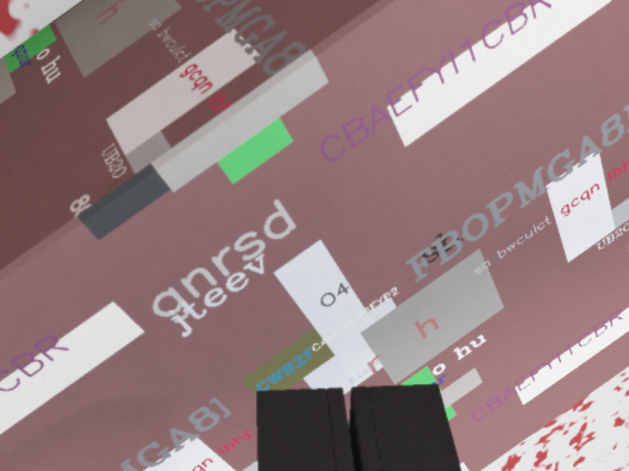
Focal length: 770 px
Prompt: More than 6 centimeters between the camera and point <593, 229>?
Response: Yes

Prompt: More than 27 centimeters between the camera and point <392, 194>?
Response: No

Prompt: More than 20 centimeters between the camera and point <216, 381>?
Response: No

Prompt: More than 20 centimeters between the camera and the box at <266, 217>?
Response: No

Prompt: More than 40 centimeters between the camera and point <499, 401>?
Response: No

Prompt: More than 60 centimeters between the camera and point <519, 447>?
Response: No

